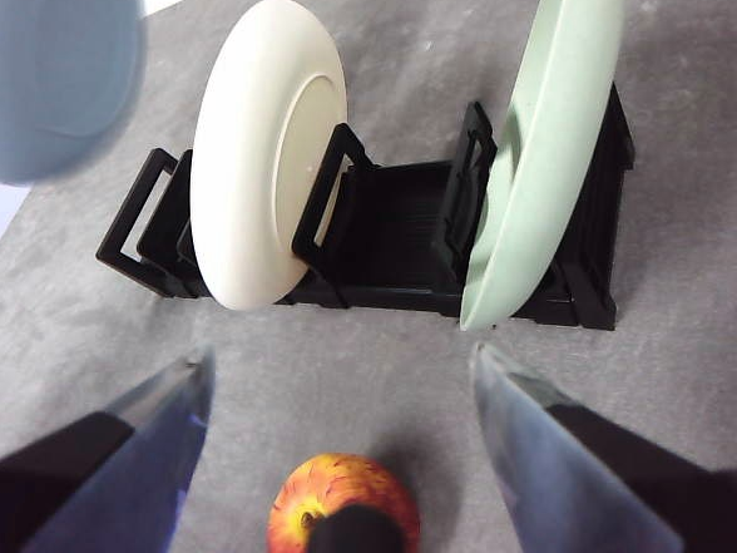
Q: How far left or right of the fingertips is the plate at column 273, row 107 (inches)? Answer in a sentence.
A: Laterally, the plate at column 273, row 107 lies away from the gripper tips by 1.5 in to the left.
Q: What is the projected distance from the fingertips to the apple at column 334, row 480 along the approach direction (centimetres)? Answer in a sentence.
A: The forward offset of the apple at column 334, row 480 from the gripper's fingertips along the approach axis is 11.3 cm.
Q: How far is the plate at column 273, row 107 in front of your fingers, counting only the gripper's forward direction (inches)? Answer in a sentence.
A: For the fingertips to be even with the plate at column 273, row 107, the arm must advance 7.9 in.
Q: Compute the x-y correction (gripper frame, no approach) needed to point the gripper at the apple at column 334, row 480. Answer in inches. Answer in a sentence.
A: The sideways and vertical offset from the gripper's axis to the apple at column 334, row 480 is 0.3 in to the left and 5.2 in down.
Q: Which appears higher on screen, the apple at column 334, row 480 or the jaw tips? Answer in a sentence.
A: The jaw tips are higher in the photo.
